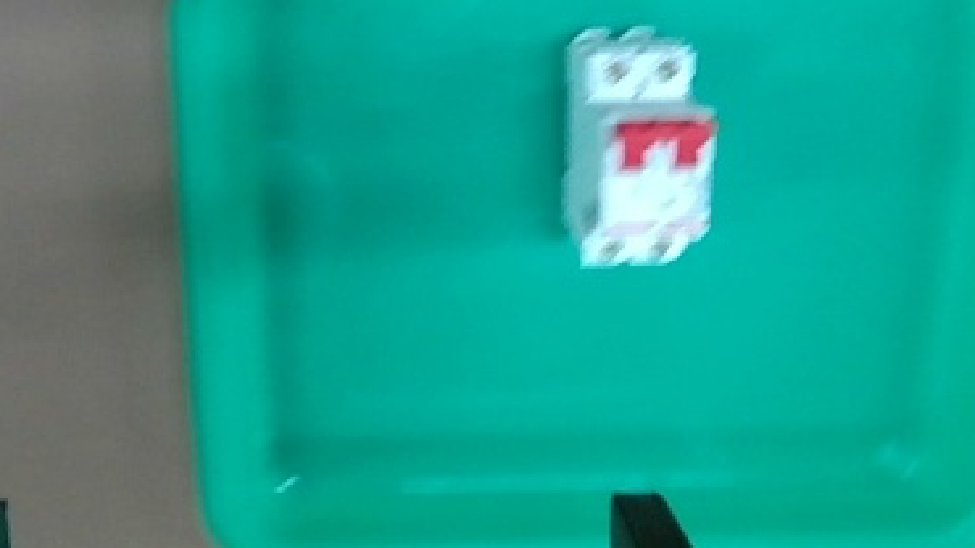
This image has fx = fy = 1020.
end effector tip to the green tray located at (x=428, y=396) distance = 268 millimeters.
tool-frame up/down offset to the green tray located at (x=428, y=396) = Down by 76 millimeters.
